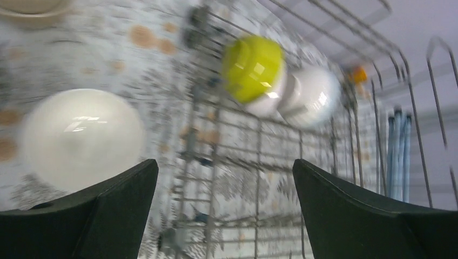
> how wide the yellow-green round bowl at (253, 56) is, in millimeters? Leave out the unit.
89
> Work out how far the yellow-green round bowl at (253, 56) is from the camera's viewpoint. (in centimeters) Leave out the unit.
32.5
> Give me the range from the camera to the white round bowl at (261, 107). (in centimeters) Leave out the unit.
36.9
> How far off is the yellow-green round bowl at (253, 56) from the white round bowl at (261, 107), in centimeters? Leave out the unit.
8.2
